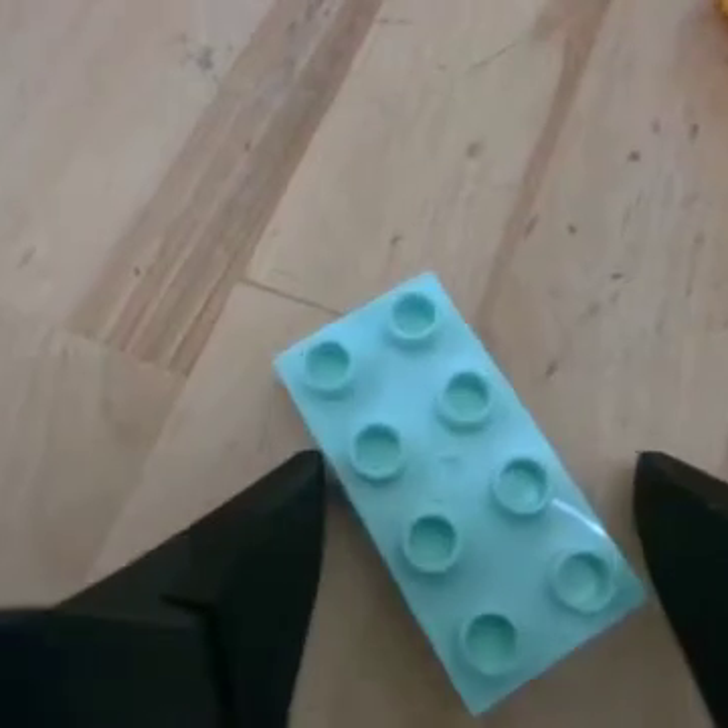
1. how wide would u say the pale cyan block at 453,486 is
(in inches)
1.2 in
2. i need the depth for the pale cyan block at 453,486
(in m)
0.098 m
